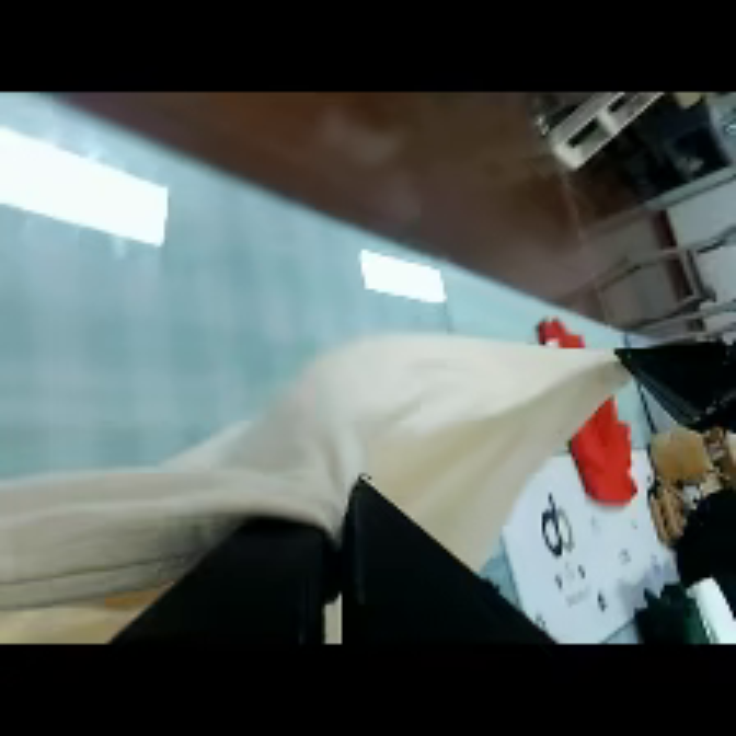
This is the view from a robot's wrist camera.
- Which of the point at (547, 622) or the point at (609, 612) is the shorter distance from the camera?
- The point at (547, 622)
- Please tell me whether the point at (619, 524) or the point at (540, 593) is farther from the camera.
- The point at (619, 524)
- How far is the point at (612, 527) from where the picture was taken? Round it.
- About 121 cm
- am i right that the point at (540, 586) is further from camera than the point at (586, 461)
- No
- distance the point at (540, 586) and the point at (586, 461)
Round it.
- About 29 cm
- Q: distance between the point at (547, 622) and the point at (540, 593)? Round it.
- About 3 cm
